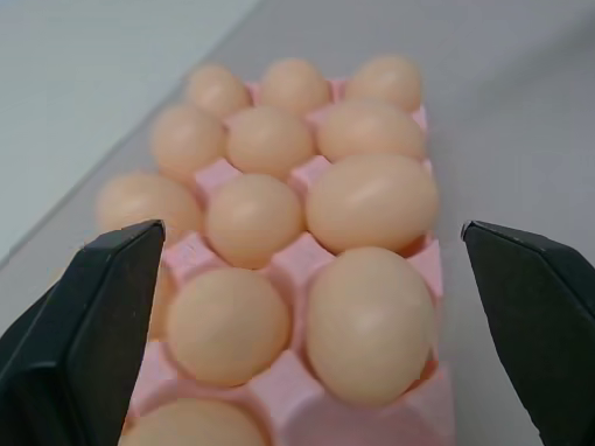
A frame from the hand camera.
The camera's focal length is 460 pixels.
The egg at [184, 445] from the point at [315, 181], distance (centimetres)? 10.8 centimetres
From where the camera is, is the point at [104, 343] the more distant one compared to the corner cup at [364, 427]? No
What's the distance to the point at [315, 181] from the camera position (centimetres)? Approximately 18.8 centimetres.
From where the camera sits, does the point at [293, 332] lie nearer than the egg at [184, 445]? No
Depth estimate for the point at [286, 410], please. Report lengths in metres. The camera is 0.135 metres from the point at [286, 410].
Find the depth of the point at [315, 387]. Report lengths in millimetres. 138 millimetres.
